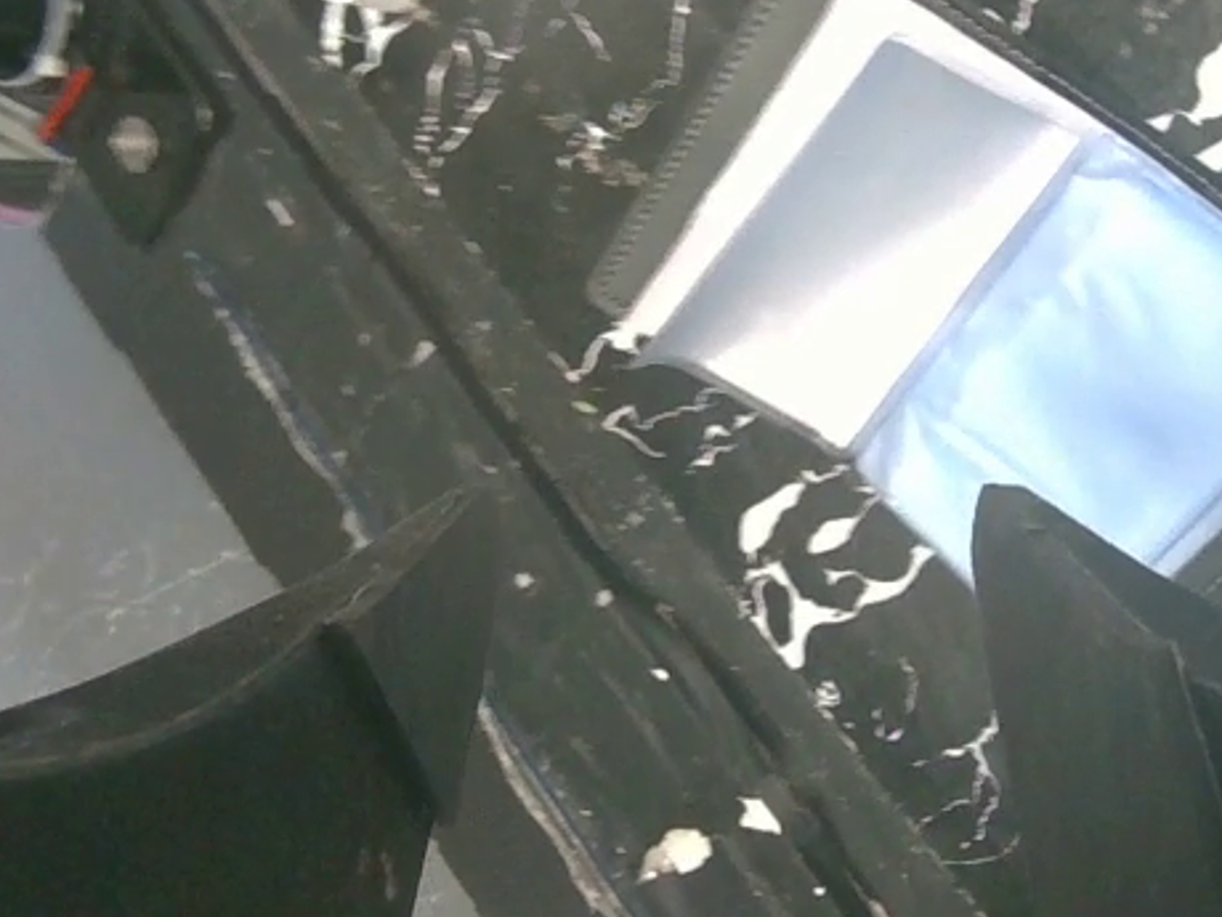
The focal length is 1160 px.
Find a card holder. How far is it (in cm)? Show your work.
Position in the image: (925, 253)
Endpoints: (877, 486), (1132, 127)
Size in the image = sqrt((1132 - 877)^2 + (486 - 127)^2) = 440 px
Actual size ≈ 9.7 cm
Distance from the camera = focal length * actual size / size in the image = 1160 * 9.7 / 440 = 25.6 cm
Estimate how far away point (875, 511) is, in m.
0.283
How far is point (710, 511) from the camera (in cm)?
30.8
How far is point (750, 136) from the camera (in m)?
0.235
